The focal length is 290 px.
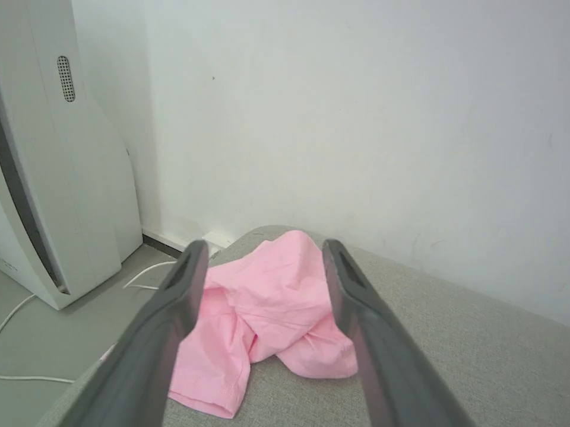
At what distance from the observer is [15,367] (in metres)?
0.623

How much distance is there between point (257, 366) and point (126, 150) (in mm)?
760

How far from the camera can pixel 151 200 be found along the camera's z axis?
933mm

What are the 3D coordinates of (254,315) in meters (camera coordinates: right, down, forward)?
(-0.030, 0.099, 0.288)

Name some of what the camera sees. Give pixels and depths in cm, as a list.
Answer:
- white appliance (16, 178): 55.3 cm

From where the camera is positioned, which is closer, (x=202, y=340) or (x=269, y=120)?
(x=202, y=340)

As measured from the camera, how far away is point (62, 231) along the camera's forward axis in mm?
663

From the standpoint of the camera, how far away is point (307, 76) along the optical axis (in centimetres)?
56.8

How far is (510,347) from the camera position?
0.357 metres

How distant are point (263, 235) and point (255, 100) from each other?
1.002 ft

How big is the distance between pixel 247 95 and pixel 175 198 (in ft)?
1.337

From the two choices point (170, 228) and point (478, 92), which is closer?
point (478, 92)

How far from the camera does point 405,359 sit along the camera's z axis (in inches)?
2.52

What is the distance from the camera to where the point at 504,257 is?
555 millimetres

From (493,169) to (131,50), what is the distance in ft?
2.766

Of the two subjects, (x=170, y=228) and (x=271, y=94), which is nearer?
(x=271, y=94)

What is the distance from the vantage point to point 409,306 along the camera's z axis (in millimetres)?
394

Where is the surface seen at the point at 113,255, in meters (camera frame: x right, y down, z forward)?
(-0.518, 0.129, 0.873)
